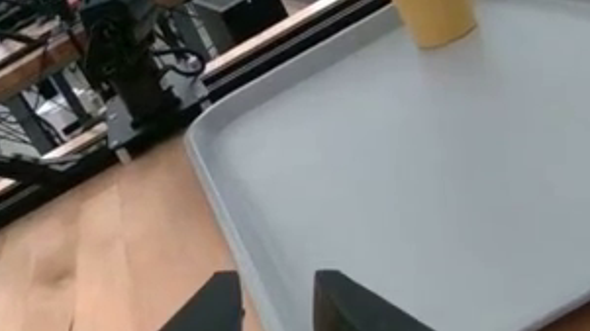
distance camera the surface at <38, 183>
Reply in plain English.

The camera is 27.4 inches from the surface at <38, 183>.

If I'm looking through this camera, how far away is the surface at <118, 230>? Reply in plain English.

Somewhere near 21.5 inches.

What distance is the surface at <518, 128> from the camera at? Reply in plain English.

Depth: 16.6 inches.

